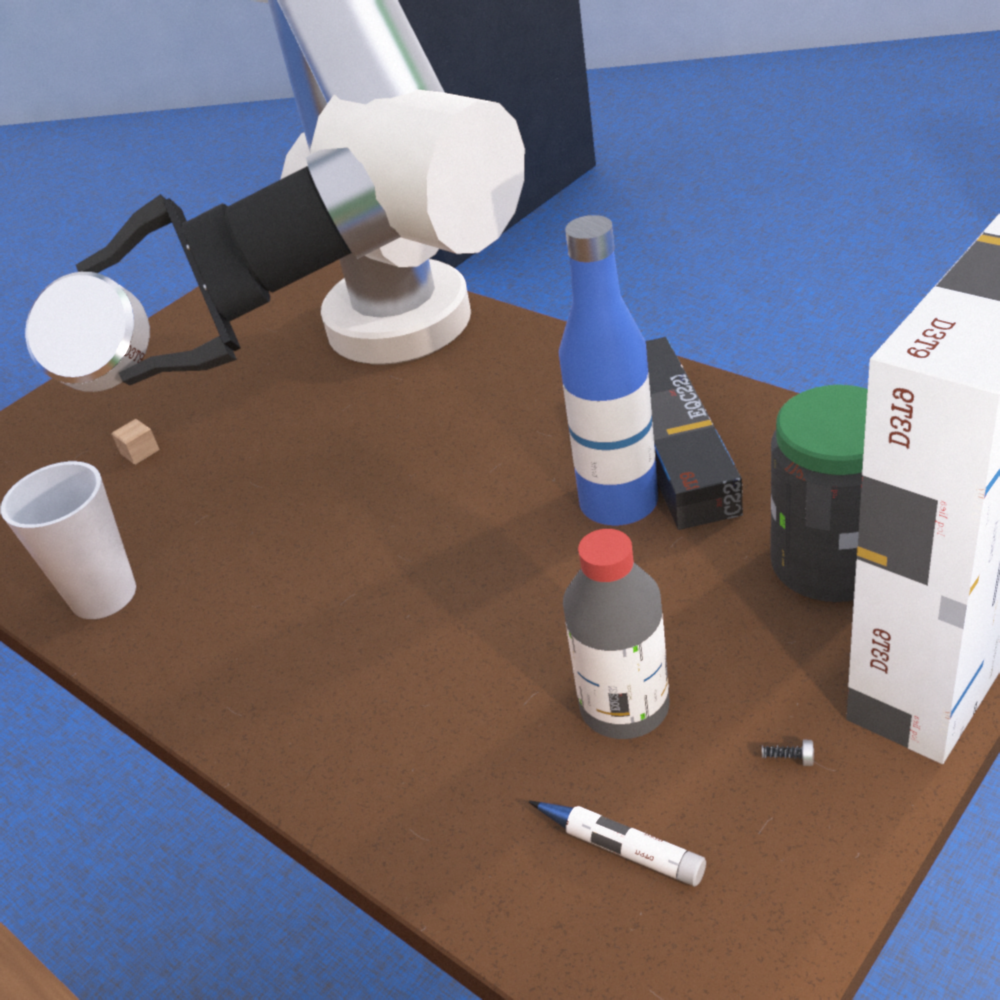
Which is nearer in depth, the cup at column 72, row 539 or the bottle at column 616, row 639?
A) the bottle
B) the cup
A) the bottle
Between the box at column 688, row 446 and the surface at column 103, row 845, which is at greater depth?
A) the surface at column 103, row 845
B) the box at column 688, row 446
A) the surface at column 103, row 845
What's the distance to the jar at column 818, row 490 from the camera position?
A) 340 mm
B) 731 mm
B) 731 mm
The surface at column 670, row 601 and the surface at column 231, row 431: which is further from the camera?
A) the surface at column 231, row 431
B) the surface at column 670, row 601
A) the surface at column 231, row 431
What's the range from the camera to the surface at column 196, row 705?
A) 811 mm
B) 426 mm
A) 811 mm
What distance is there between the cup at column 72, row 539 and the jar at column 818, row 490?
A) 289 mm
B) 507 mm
B) 507 mm
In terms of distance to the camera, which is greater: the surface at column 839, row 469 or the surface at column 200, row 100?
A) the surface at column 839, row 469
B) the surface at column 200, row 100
B) the surface at column 200, row 100
